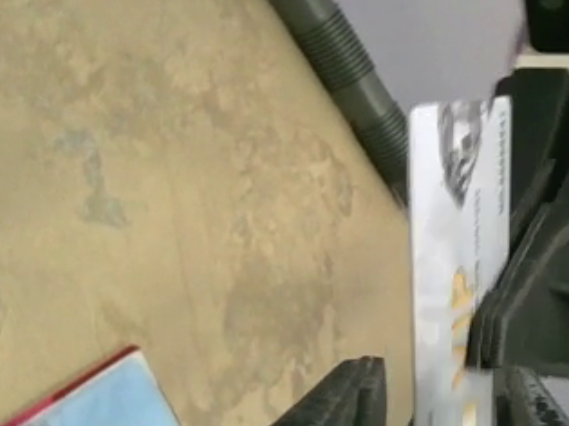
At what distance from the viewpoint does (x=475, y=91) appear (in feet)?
2.347

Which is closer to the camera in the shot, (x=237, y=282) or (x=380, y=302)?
(x=237, y=282)

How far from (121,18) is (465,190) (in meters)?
0.384

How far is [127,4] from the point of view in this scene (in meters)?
0.524

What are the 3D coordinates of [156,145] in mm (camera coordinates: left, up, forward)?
(72, 39, 494)

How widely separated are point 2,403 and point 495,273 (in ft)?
0.800

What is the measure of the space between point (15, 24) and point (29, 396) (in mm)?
193

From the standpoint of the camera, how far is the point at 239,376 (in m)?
0.477

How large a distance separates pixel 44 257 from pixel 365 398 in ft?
0.975

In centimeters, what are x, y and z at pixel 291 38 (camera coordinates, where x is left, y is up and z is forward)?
(-0.9, 14.6, 68.0)

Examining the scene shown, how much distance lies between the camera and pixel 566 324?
8.55 inches

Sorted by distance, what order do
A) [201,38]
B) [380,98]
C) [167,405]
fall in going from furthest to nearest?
[380,98] → [201,38] → [167,405]

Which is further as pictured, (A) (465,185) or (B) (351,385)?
(A) (465,185)

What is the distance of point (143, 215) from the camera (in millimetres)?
463

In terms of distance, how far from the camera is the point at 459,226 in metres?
0.169

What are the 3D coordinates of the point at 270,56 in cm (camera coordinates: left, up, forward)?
(0.8, 12.3, 64.1)

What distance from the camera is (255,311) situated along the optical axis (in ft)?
1.672

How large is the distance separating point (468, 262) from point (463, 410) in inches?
1.37

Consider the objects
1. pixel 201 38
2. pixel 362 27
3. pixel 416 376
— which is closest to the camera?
pixel 416 376

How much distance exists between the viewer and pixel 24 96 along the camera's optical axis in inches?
16.85

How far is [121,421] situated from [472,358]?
0.246 m

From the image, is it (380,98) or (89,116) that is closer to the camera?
(89,116)

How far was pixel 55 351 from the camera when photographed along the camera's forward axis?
0.385 metres
